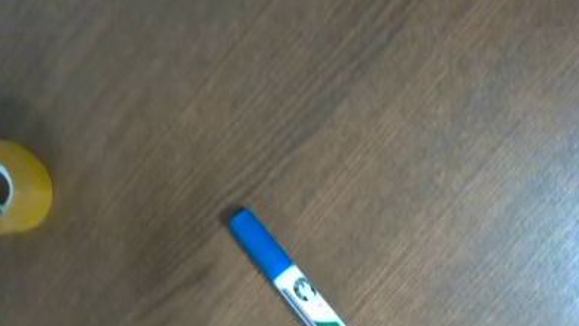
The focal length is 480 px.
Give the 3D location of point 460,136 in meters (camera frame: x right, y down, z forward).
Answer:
(0.089, -0.014, 0.246)

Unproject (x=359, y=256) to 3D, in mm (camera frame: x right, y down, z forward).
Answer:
(37, 50, 251)

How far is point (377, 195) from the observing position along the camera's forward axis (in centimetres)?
25.2

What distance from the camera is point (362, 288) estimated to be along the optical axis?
250 mm

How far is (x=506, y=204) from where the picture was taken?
0.785ft

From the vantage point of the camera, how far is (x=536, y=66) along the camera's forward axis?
24.1cm

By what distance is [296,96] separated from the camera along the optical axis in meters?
0.263

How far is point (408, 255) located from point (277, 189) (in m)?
0.078

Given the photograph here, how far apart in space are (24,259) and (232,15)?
186mm

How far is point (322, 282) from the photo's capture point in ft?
0.833

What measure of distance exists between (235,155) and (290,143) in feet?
0.102

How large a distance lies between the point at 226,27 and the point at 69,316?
0.187m

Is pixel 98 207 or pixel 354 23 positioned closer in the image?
pixel 354 23

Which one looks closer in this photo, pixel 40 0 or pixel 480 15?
pixel 480 15

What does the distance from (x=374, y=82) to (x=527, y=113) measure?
80 millimetres

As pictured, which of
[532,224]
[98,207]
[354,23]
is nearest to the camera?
[532,224]

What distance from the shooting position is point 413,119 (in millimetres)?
251

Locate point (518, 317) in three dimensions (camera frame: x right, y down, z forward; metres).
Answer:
(0.117, 0.079, 0.234)

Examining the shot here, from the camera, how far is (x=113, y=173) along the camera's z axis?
28.0 centimetres

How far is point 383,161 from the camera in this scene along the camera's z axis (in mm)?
252

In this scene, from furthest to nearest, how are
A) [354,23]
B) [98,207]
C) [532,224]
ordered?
[98,207] > [354,23] > [532,224]

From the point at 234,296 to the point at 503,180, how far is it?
15.5 centimetres
